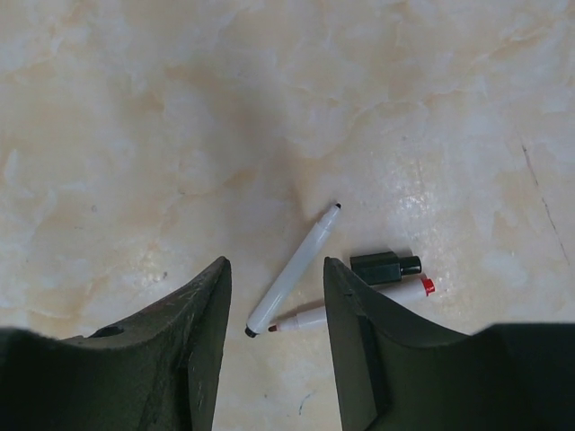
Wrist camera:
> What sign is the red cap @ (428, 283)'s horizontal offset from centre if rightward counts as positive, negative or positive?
Positive.
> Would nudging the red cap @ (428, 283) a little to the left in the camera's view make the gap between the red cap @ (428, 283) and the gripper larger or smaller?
Smaller.
